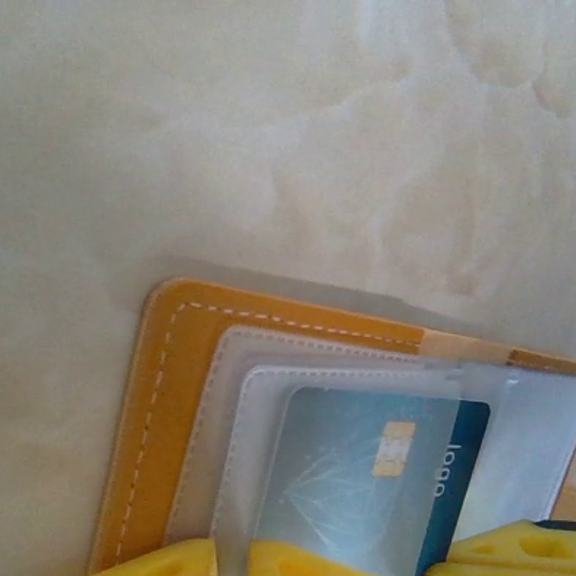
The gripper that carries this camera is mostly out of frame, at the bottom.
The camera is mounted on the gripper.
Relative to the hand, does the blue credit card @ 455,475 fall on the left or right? Pretty sure it's right.
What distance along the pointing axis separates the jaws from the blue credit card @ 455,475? 0.030 m ahead.
